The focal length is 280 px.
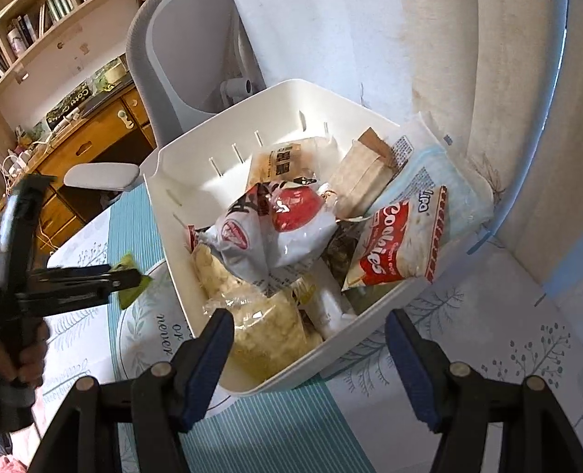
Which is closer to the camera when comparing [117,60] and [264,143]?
[264,143]

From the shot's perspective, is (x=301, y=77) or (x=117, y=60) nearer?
(x=301, y=77)

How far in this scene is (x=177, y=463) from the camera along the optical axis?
0.141 ft

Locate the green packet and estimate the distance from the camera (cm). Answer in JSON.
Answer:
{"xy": [128, 298], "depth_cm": 24.9}

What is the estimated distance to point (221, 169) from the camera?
15.47 inches

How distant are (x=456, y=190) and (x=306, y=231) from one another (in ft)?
0.349

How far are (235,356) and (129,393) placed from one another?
12.3 centimetres

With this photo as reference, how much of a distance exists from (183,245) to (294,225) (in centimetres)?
17.0

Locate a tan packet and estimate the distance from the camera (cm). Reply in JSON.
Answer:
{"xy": [362, 175], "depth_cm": 23.1}

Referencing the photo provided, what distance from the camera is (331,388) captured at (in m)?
0.209

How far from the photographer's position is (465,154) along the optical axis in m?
0.220

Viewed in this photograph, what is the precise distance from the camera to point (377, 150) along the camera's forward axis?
0.230 metres

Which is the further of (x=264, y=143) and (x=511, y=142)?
(x=264, y=143)

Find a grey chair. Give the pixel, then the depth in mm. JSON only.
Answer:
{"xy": [179, 55], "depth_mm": 402}

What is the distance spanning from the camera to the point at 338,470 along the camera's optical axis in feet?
0.542

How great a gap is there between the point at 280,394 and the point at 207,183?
0.298 m

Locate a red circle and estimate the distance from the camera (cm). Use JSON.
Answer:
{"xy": [280, 225], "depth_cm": 15.2}

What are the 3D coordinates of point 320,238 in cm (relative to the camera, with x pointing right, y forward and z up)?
(1.4, 14.1, -0.1)

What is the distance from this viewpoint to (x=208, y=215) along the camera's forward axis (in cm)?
35.8

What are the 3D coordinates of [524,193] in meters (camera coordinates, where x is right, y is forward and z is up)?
(0.198, 0.179, 0.038)

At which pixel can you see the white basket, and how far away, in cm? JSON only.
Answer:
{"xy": [198, 161], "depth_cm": 36.7}

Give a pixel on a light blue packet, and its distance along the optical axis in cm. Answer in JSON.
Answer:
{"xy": [438, 179], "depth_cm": 17.4}

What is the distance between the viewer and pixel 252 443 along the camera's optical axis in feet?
0.637
